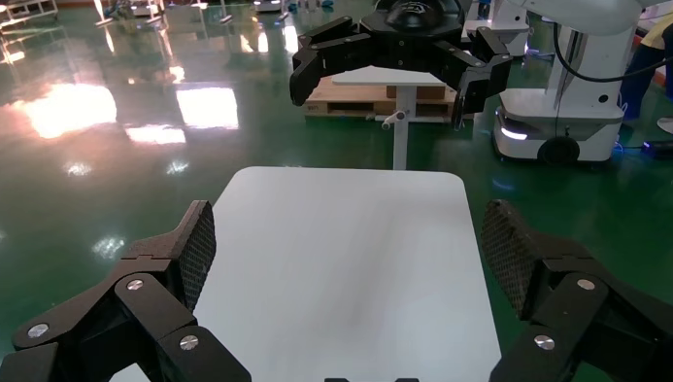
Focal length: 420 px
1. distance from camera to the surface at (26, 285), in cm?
171.1cm.
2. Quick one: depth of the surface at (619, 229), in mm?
1918mm.
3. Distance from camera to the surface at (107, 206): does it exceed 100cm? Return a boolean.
True
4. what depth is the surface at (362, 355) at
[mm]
611mm.
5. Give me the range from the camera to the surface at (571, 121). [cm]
228.1cm.
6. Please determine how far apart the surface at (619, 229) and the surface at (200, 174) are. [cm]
211.7cm.
